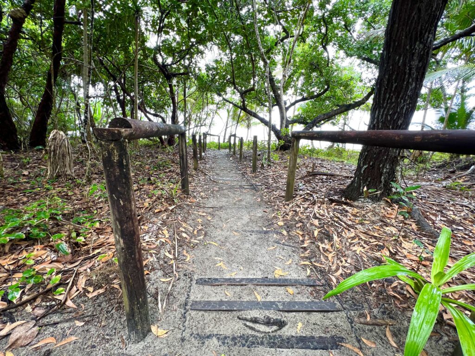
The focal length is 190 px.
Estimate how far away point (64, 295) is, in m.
1.247
